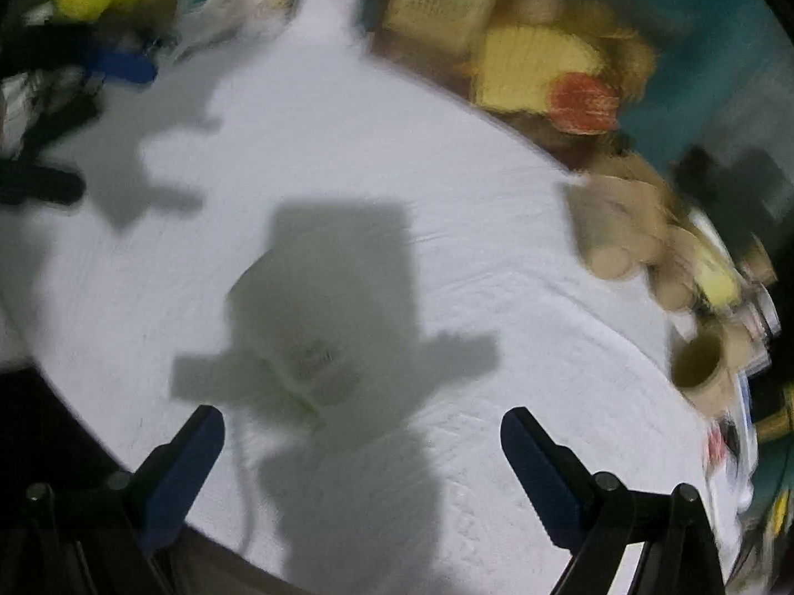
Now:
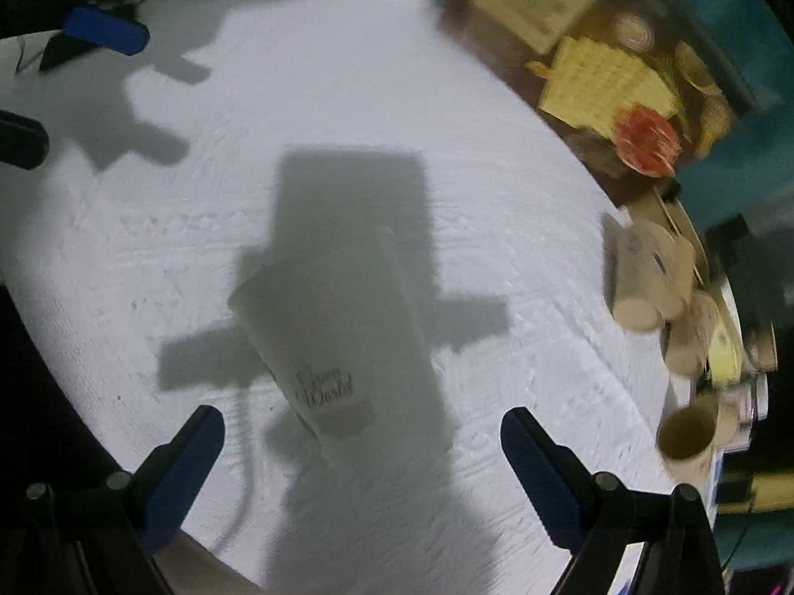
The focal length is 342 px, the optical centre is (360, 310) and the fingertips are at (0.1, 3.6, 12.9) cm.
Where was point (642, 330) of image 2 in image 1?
[622, 276]
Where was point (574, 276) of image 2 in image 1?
[544, 244]
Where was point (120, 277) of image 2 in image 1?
[134, 313]
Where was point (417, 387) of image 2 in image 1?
[410, 366]
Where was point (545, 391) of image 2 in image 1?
[539, 352]
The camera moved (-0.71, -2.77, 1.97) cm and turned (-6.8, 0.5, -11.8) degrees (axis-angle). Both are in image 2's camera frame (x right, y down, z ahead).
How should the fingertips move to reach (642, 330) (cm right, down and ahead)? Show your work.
Same point in image 1: (622, 276)
Lens distortion: large, but it has little effect on this depth
Corrected for the turn = (622, 276) rotated by (6.8, -0.5, 11.8) degrees = (625, 290)
Shift in y = 290 - 330 = -40 px
Pixels from centre = 290 - 310 = -20 px
Depth = (focal length * move down - pixels from centre * move ahead) / shift = (342 * (-2.77) - (-20) * 1.97) / (-40) = (-947.34 - (-39.4)) / (-40) = -907.94 / (-40) = 22.7 cm
Right of the camera: about 25.2 cm
Down from the camera: about 1.8 cm
Offset = (right, down, depth) - fingertips = (25.2, 1.8, 22.7) - (0.1, 3.6, 12.9) = (25.1, -1.8, 9.8) cm
Between the fingers? no
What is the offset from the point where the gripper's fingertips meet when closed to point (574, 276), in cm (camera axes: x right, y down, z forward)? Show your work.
Same point in image 1: (544, 244)
Lens distortion: large, but it has little effect on this depth
Corrected for the turn = (544, 244) rotated by (6.8, -0.5, 11.8) degrees = (558, 242)
Shift in y = 242 - 276 = -34 px
Pixels from centre = 242 - 310 = -68 px
Depth = (focal length * move down - pixels from centre * move ahead) / shift = (342 * (-2.77) - (-68) * 1.97) / (-34) = (-947.34 - (-133.96)) / (-34) = -813.38 / (-34) = 23.9 cm
Right of the camera: about 17.5 cm
Down from the camera: about -2.8 cm
Offset = (right, down, depth) - fingertips = (17.5, -2.8, 23.9) - (0.1, 3.6, 12.9) = (17.4, -6.4, 11.0) cm
Between the fingers? no
